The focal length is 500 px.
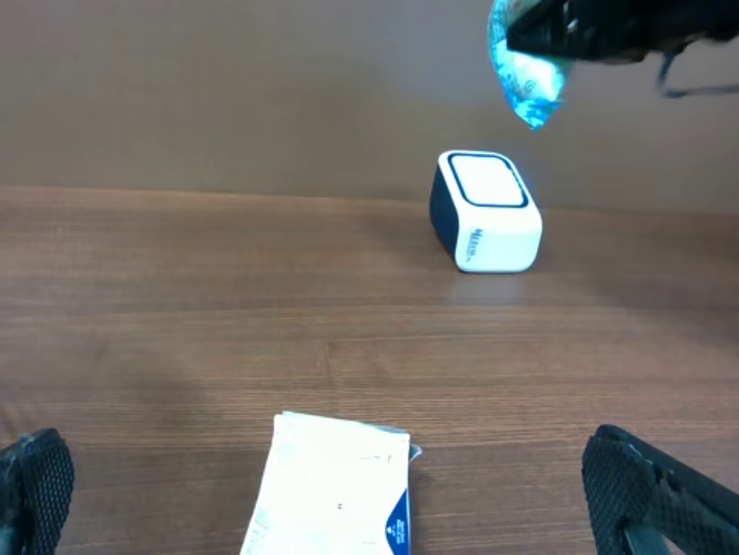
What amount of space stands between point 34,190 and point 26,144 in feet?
0.168

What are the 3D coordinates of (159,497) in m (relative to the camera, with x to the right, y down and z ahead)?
(-0.113, 0.118, 0.260)

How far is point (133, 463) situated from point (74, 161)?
0.417 m

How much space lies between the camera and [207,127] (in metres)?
0.555

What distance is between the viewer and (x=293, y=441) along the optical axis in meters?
0.266

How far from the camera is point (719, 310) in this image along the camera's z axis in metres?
0.516

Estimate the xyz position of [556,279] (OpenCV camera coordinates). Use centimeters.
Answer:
(19.0, 0.2, 52.6)

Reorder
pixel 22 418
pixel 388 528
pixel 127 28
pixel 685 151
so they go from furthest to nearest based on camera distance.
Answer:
pixel 685 151 → pixel 127 28 → pixel 22 418 → pixel 388 528

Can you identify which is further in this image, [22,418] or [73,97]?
[73,97]

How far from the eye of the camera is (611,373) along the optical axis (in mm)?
408

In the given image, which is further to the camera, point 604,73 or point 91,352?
point 604,73

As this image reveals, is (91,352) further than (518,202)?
No

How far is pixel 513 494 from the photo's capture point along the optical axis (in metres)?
0.297

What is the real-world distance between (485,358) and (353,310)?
0.377 ft

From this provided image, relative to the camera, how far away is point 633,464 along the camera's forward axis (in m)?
0.083

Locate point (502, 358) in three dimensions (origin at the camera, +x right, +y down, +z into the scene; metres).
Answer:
(0.104, 0.064, 0.405)

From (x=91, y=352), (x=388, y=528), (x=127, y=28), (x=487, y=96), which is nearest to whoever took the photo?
(x=388, y=528)

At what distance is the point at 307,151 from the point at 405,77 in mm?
140

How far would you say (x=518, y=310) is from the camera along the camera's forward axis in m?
0.468

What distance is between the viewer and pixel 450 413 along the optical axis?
345mm

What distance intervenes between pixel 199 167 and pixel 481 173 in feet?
1.054

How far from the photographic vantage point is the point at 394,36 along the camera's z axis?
1.773 feet

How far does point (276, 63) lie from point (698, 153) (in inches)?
22.11
